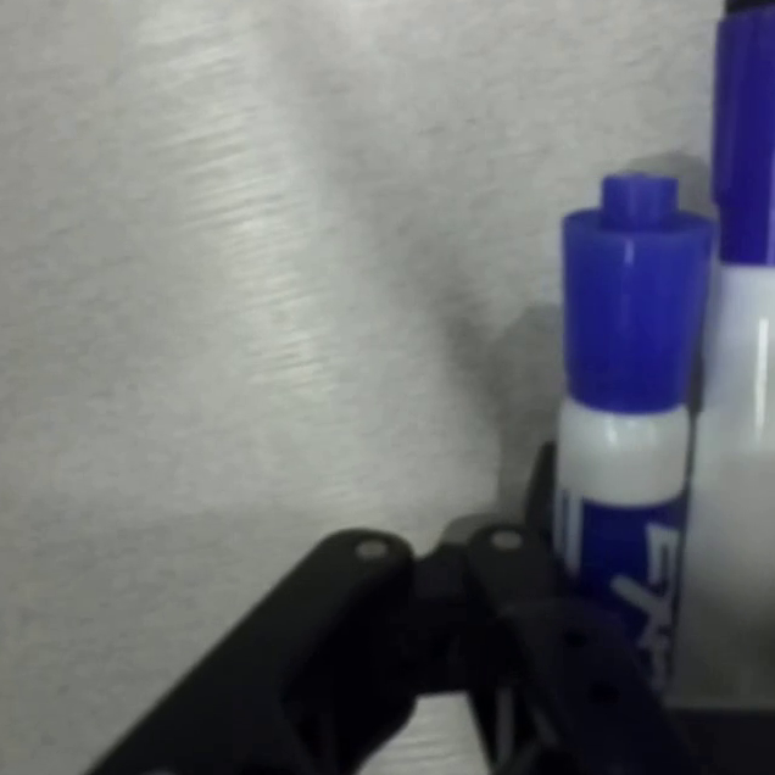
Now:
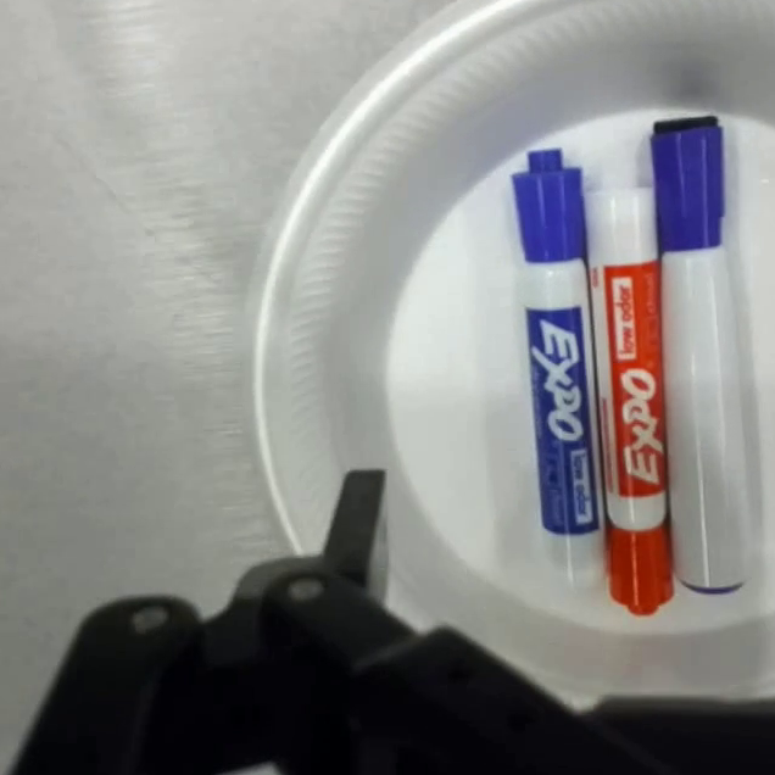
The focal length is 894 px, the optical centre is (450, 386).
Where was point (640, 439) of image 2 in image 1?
out of view
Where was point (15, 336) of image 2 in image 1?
[390, 152]
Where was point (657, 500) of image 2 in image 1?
out of view
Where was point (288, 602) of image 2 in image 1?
on the gripper
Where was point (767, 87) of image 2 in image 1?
out of view
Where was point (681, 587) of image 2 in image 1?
out of view
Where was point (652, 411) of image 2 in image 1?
out of view
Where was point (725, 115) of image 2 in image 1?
out of view
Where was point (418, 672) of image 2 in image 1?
on the gripper
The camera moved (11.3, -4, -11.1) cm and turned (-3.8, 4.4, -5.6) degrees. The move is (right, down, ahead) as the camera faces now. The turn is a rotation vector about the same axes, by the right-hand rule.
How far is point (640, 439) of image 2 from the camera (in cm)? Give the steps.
Same point in image 1: out of view, so can't triangulate
Estimated depth ≈ 24.3 cm
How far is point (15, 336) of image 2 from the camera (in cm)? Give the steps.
Same point in image 1: (390, 152)
Lens distortion: small
Corrected for the turn = (390, 152) rotated by (3.8, -4.4, 5.6) degrees = (346, 77)
Parallax in x = 346 - 15 = 331 px
Pixels from centre = 346 - 450 = -104 px
Depth = (focal length * move right - pixels from centre * move ahead) / parallax = (894 * 11.3 - (-104) * (-11.1)) / 331 = (10102.2 - 1154.4) / 331 = 8947.8 / 331 = 27.0 cm
